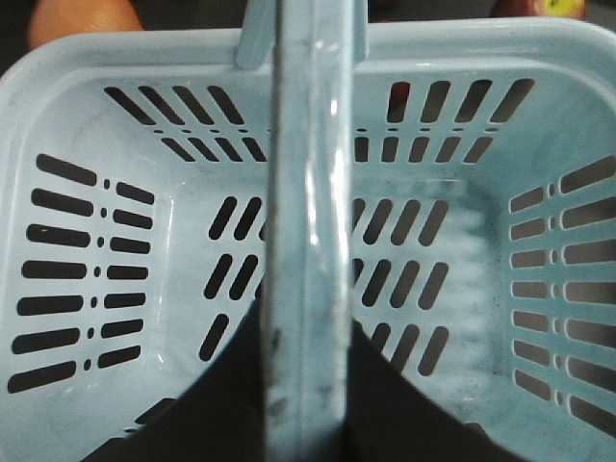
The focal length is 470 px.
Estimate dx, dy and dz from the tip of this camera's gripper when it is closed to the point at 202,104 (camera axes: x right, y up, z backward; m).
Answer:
(-0.049, 0.083, -0.114)

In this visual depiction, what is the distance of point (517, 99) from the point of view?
216mm

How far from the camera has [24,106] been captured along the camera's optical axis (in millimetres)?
212

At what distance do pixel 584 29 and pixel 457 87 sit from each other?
4.9 cm

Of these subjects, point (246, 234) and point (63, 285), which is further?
point (246, 234)

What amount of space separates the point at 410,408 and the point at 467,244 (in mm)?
253

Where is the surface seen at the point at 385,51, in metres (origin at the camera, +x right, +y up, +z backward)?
(0.033, 0.064, -0.192)

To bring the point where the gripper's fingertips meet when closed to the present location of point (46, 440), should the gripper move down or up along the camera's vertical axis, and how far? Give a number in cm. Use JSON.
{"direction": "down", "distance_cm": 7.4}

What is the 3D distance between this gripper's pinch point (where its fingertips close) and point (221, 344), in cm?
21.7

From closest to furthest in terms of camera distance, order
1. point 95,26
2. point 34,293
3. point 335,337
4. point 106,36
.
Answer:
point 335,337 → point 106,36 → point 34,293 → point 95,26

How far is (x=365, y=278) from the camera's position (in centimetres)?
31.4

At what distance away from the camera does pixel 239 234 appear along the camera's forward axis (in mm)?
332

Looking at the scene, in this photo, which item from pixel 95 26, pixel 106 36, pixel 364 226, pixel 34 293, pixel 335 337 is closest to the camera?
pixel 335 337

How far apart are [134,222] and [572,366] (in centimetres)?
26.0

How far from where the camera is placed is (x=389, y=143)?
274 millimetres

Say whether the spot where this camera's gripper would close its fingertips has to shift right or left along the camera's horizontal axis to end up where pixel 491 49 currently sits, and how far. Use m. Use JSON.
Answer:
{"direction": "right", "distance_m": 0.073}

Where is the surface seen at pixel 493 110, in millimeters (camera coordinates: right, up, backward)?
(90, 48, -228)

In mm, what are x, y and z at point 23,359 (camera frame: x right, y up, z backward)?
(-131, -69, -225)

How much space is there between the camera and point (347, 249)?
0.264 ft

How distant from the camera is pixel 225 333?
321 millimetres

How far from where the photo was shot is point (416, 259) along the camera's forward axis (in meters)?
0.31

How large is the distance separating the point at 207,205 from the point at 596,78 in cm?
24.1

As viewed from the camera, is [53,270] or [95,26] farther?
[95,26]

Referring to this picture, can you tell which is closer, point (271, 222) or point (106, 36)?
point (271, 222)

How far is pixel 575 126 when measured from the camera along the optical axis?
0.21 meters

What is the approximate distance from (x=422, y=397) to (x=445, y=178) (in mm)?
257

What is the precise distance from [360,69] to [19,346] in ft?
0.65
